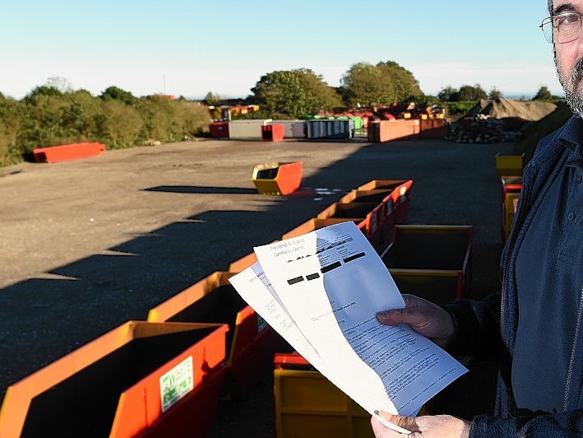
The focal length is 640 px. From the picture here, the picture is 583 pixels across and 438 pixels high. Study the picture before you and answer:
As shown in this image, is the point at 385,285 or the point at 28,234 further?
the point at 28,234

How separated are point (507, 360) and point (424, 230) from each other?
9.54 metres

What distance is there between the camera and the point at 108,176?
28.9 m

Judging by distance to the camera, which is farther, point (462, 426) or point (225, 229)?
point (225, 229)

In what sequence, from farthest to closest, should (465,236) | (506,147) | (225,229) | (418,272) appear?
(506,147)
(225,229)
(465,236)
(418,272)

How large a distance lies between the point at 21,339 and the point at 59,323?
665 mm

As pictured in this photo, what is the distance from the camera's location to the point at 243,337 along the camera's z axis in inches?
296

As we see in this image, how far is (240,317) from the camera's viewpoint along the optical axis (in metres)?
7.34

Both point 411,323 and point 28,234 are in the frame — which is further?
point 28,234

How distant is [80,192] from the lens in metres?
24.4

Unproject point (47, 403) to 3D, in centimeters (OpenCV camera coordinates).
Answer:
(-219, 169, 636)

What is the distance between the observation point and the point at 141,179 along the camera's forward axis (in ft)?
89.9

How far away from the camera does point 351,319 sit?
204 centimetres

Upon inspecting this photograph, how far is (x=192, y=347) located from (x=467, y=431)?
16.2 feet

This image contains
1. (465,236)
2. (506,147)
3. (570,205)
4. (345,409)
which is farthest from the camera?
(506,147)

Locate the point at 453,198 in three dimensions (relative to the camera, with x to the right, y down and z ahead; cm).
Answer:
(510, -66, 1972)

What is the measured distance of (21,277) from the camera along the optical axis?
44.1 feet

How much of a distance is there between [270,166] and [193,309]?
1466cm

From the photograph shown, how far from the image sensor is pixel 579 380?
1630 millimetres

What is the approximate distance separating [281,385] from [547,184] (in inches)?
181

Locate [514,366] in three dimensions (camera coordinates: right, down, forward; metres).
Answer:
(0.74, 0.49, 2.06)

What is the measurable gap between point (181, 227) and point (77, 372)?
10.7 m

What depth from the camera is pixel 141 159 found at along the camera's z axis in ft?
119
